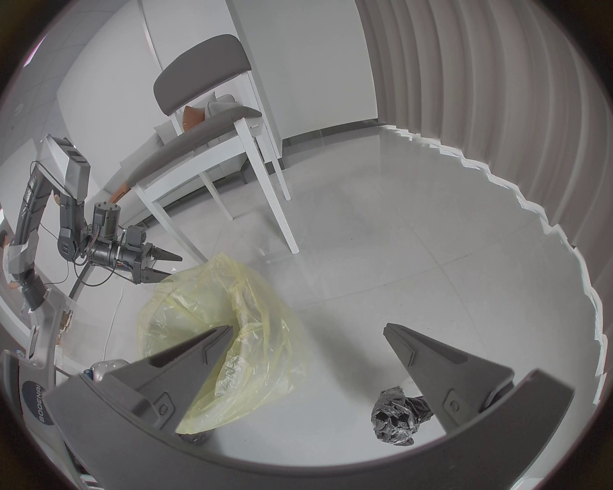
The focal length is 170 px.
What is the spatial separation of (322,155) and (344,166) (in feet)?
1.123

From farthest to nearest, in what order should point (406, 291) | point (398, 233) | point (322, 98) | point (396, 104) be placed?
point (322, 98) → point (396, 104) → point (398, 233) → point (406, 291)

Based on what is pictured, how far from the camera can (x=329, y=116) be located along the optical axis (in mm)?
1476

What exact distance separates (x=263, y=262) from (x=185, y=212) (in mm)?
1125

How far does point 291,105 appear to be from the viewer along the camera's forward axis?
54.09 inches

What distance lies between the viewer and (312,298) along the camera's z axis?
0.437 m

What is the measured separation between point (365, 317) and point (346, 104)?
6.455 ft

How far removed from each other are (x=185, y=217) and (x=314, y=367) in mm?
1357

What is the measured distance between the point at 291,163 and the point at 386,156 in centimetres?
70.0

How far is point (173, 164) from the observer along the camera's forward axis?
313mm

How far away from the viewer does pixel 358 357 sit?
307 mm

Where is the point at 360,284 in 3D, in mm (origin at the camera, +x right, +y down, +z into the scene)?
(143, 104, 426)

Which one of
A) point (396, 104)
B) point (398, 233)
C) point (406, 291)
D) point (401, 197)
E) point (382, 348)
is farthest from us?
point (396, 104)

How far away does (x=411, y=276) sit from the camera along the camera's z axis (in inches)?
15.58

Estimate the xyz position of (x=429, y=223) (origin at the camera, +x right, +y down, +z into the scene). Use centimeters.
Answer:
(42.6, -7.6, 49.3)

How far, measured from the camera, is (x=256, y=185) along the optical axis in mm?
1107

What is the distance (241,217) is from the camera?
84.9 cm

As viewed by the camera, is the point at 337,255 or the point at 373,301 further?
the point at 337,255

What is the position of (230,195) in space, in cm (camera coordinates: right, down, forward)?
(-56.6, -37.3, 113.0)

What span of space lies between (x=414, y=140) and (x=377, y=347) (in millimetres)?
1536

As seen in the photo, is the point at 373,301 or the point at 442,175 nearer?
the point at 373,301

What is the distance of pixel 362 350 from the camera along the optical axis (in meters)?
0.316

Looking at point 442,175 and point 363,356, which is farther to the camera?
point 442,175
